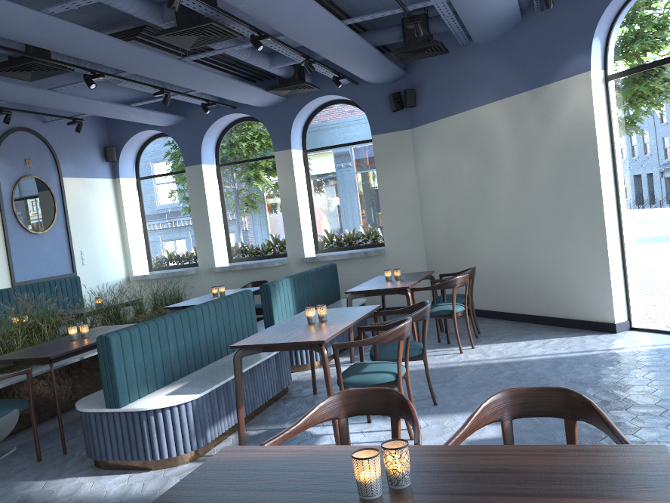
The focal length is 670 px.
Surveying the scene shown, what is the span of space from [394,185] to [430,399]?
507 cm

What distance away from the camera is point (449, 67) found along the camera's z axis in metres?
8.80

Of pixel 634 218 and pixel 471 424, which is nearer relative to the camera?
pixel 471 424

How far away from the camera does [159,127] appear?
1109cm

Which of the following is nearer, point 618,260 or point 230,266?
point 618,260

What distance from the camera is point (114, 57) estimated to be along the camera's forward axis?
664 centimetres

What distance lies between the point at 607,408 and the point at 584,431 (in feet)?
1.60

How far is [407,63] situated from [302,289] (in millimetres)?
3943

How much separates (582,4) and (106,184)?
25.8 ft

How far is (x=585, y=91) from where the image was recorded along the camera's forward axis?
6.89 m

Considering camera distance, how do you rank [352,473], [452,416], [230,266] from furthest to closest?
[230,266]
[452,416]
[352,473]

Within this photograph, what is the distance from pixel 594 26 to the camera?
668 centimetres

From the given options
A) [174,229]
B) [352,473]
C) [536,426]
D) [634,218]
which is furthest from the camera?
[174,229]

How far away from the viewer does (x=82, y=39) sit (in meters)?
6.03

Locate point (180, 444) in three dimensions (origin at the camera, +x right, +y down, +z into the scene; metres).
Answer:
(-1.04, 1.29, 4.45)

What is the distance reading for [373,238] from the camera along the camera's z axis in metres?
10.6

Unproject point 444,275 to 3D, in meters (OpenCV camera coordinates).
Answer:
(1.31, 0.28, 8.01)

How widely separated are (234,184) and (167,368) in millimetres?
6643

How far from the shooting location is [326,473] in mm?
2035

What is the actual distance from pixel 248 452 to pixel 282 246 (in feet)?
29.0

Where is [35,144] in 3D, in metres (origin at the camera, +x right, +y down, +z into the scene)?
(-4.40, -1.57, 9.77)

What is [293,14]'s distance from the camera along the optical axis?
6.04 m
